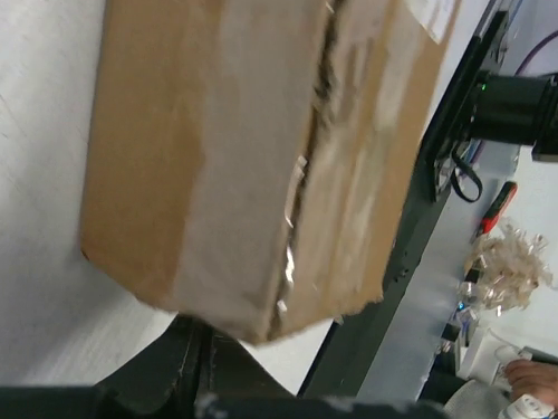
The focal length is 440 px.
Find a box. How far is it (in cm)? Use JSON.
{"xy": [259, 116], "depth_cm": 9.5}
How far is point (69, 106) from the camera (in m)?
0.12
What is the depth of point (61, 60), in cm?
11.5
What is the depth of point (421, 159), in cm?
38.4
